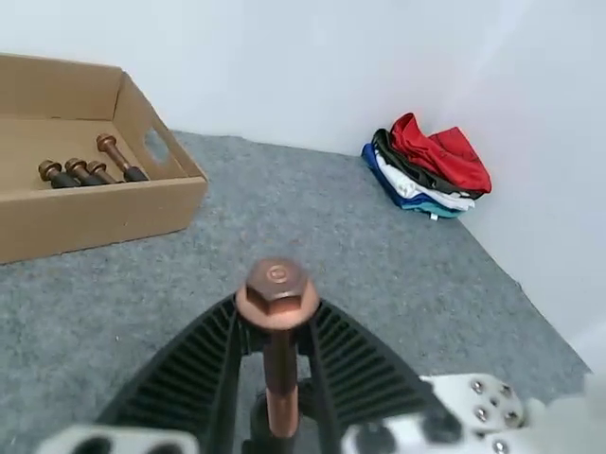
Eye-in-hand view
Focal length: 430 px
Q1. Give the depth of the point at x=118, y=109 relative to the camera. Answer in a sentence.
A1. The camera sees the point at x=118, y=109 at a depth of 484 millimeters.

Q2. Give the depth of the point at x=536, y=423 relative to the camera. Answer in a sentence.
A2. The camera sees the point at x=536, y=423 at a depth of 145 millimeters.

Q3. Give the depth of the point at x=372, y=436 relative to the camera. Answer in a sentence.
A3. The camera sees the point at x=372, y=436 at a depth of 73 millimeters.

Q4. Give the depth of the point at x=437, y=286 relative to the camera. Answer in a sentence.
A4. The camera sees the point at x=437, y=286 at a depth of 580 millimeters.

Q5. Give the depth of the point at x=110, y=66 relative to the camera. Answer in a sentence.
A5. The camera sees the point at x=110, y=66 at a depth of 453 millimeters.

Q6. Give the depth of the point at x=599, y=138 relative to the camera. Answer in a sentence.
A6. The camera sees the point at x=599, y=138 at a depth of 592 millimeters.

